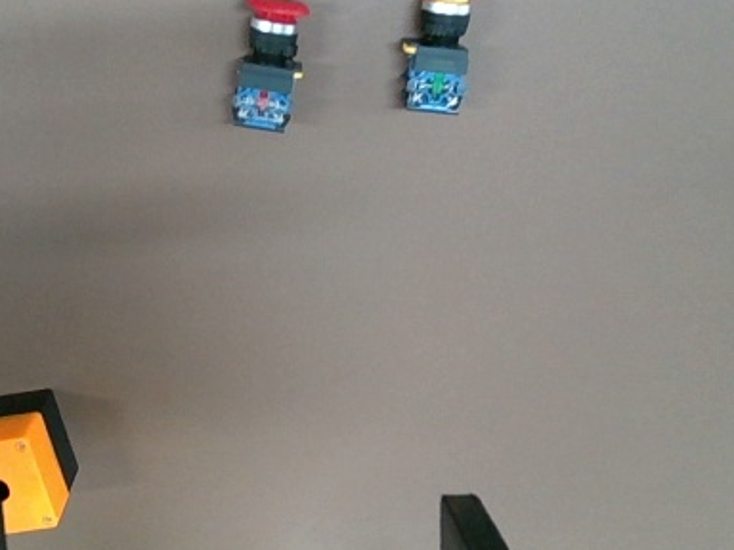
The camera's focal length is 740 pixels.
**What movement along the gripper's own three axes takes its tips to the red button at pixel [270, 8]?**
right 1.3cm, up 16.4cm, forward 29.0cm

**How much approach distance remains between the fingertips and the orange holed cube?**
33.1cm

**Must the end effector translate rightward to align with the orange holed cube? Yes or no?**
no

